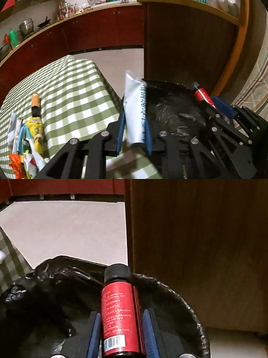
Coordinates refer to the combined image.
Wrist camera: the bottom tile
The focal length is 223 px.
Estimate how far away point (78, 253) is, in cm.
123.2
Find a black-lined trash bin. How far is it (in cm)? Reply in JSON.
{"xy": [46, 309], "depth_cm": 25.6}
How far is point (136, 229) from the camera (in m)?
0.546
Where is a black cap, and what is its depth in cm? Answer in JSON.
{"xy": [117, 273], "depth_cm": 14.1}
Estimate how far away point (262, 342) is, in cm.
69.3
